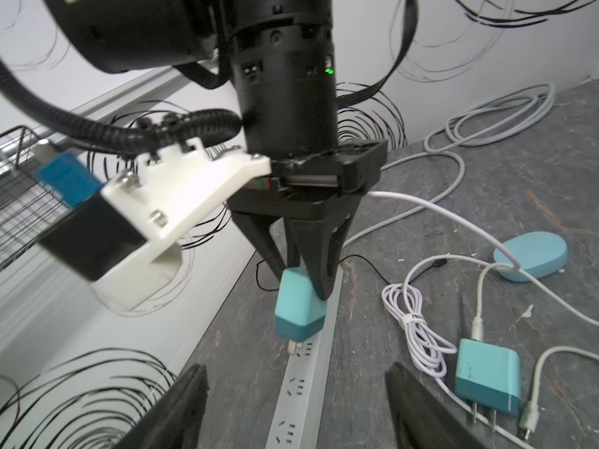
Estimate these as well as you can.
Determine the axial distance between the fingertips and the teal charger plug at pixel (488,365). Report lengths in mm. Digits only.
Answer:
73
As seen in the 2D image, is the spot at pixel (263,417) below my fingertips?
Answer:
yes
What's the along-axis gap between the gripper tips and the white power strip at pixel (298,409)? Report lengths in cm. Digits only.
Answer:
9.7
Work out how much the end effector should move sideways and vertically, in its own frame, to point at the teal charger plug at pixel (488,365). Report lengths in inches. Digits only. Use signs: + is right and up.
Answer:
(6.2, -3.9)
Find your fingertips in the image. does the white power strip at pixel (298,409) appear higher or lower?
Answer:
lower
